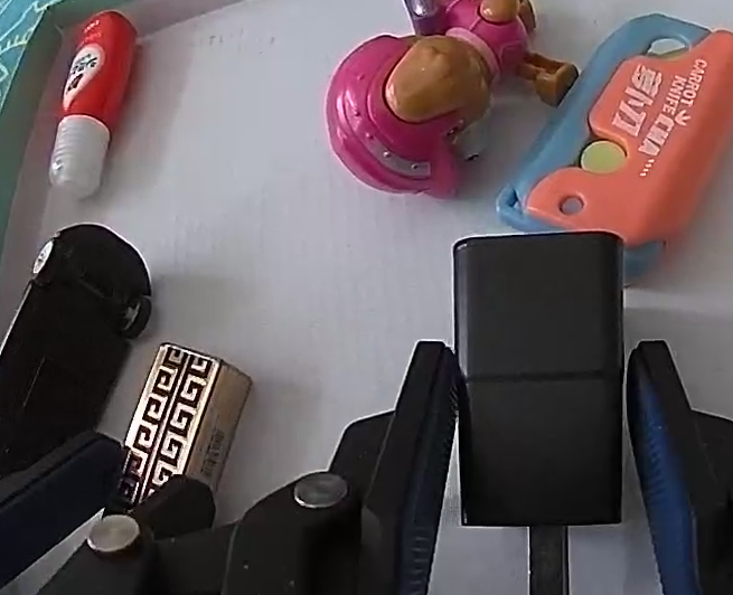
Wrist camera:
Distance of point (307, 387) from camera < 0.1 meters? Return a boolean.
false
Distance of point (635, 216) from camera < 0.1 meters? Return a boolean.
false
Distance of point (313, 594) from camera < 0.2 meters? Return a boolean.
true
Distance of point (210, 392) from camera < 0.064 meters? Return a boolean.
false
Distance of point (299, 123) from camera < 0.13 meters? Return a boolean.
false
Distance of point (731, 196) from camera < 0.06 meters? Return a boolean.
false
